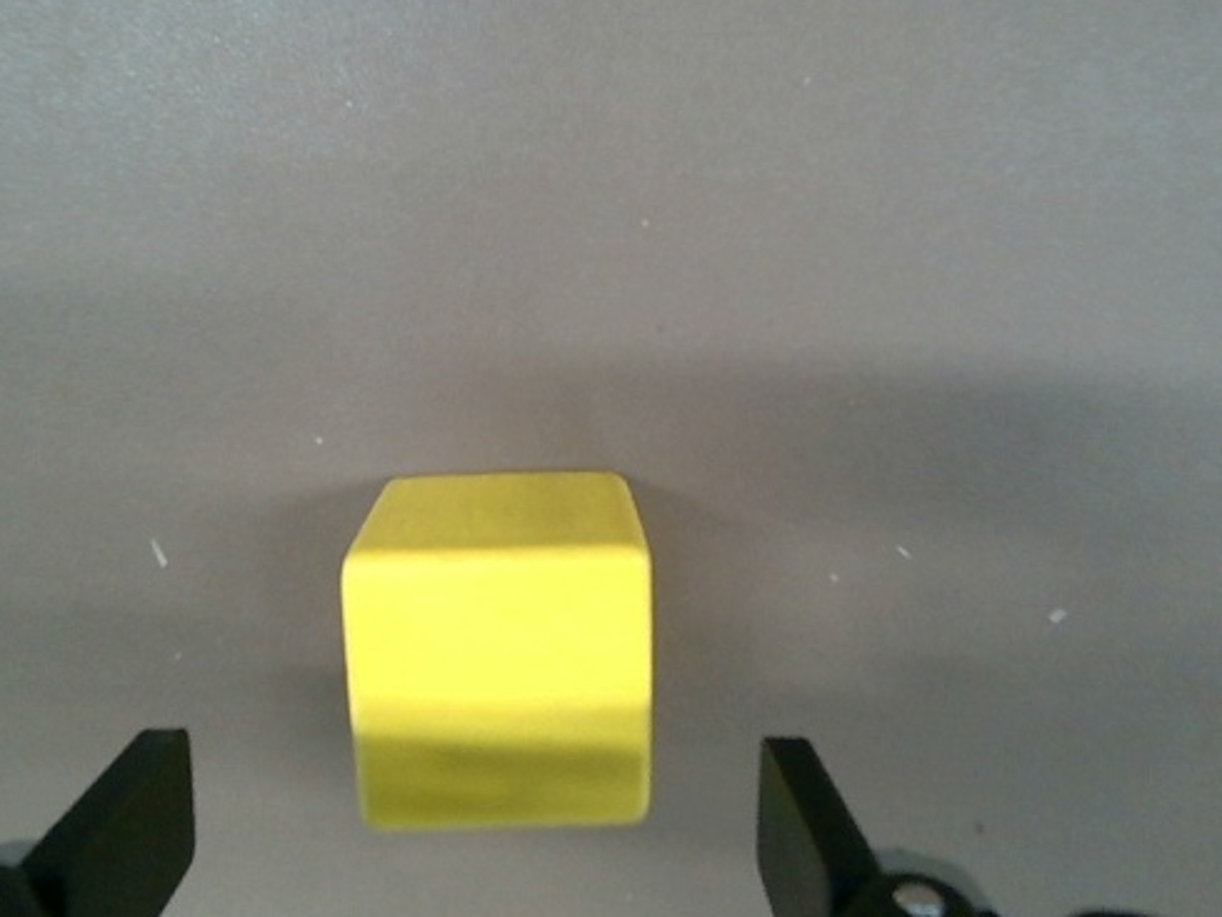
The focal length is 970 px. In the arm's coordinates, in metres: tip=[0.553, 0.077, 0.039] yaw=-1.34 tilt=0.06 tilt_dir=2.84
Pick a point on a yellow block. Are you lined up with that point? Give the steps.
Yellow block: at (496, 590)
Spot straight below the gripper: (484, 760)
Error right in the image ≈ 0.002 m
Error up in the image ≈ 0.030 m
Image right, in the arm's axes = (cos(yaw), sin(yaw)) = (cos(-1.34), sin(-1.34)) = (0.229, -0.973)
Image up, in the arm's axes = (-sin(yaw), cos(yaw)) = (0.973, 0.229)
Move = error right * image right + error up * image up = 0.002 * (0.229, -0.973) + 0.030 * (0.973, 0.229) = (0.030, 0.005) m
New position = tip + move = (0.553, 0.077) + (0.030, 0.005) = (0.583, 0.082) m
Distance to move = sqrt(0.030^2 + 0.005^2) = 0.030 m
Lined up (within 0.02 m)? 0.030 >= 0.02, so no
